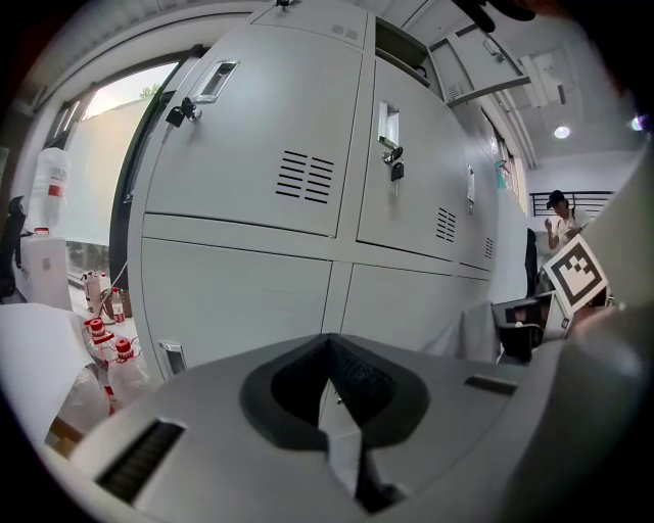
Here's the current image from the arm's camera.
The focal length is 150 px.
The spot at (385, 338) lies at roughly 0.251 metres from the camera.
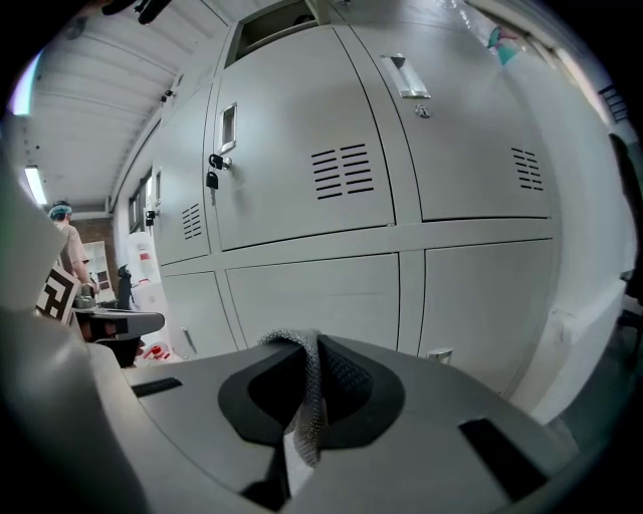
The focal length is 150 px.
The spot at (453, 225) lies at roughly 0.143 metres from the camera.
